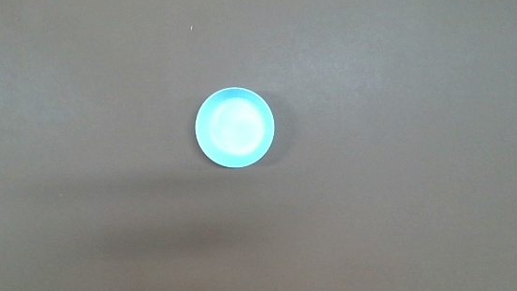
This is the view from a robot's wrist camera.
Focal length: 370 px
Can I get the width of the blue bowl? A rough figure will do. 12 cm
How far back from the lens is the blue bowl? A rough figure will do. 59 cm
